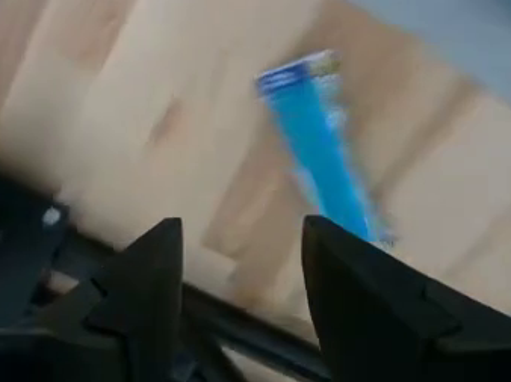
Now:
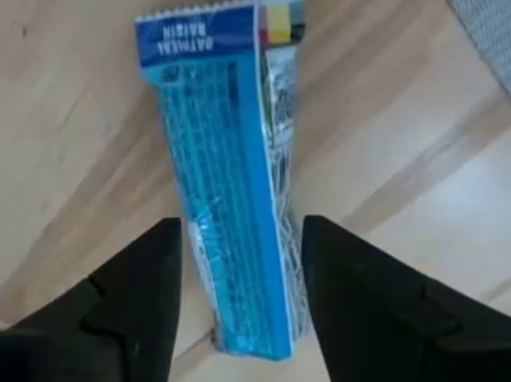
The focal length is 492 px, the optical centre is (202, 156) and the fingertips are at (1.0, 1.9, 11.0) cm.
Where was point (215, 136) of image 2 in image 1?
[301, 123]
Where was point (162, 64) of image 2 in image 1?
[271, 93]
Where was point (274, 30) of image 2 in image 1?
[324, 67]
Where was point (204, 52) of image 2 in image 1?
[290, 83]
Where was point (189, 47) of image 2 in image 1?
[283, 83]
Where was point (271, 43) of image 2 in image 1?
[322, 72]
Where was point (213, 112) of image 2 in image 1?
[299, 111]
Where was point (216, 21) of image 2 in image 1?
[294, 69]
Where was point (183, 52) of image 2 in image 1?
[280, 85]
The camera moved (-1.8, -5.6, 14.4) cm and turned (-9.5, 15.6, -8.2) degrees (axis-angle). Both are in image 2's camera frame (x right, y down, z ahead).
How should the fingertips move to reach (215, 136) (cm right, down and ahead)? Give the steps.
Same point in image 1: (301, 123)
Lens distortion: small
With the camera's turn undone = (301, 123) rotated by (9.5, -15.6, 8.2) degrees = (176, 46)
Shift in y = 46 − 136 = -90 px
Pixels from centre = 46 − 156 = -110 px
Depth = (focal length × move down − pixels from centre × move ahead) ÷ shift = (492 × (-5.6) − (-110) × 14.4) ÷ (-90) = (-2755.2 − (-1584)) ÷ (-90) = -1171.2 ÷ (-90) = 13.0 cm
Right of the camera = (x − centre x) × depth ÷ focal length = (215 − 202) × 13.0 ÷ 492 = 0.3 cm
Down from the camera = (y − centre y) × depth ÷ focal length = (136 − 156) × 13.0 ÷ 492 = -0.5 cm
Offset = (right, down, depth) − fingertips = (0.3, -0.5, 13.0) − (1.0, 1.9, 11.0) = (-0.7, -2.4, 2.0) cm
Between the fingers? no
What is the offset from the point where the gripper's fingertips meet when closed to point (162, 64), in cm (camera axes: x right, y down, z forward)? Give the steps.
Same point in image 1: (271, 93)
Lens distortion: small
With the camera's turn undone = (271, 93) rotated by (9.5, -15.6, 8.2) degrees = (151, 9)
Shift in y = 9 − 64 = -55 px
Pixels from centre = 9 − 156 = -147 px
Depth = (focal length × move down − pixels from centre × move ahead) ÷ shift = (492 × (-5.6) − (-147) × 14.4) ÷ (-55) = (-2755.2 − (-2116.8)) ÷ (-55) = -638.4 ÷ (-55) = 11.6 cm
Right of the camera = (x − centre x) × depth ÷ focal length = (162 − 202) × 11.6 ÷ 492 = -0.9 cm
Down from the camera = (y − centre y) × depth ÷ focal length = (64 − 156) × 11.6 ÷ 492 = -2.2 cm
Offset = (right, down, depth) − fingertips = (-0.9, -2.2, 11.6) − (1.0, 1.9, 11.0) = (-1.9, -4.1, 0.6) cm
Between the fingers? no
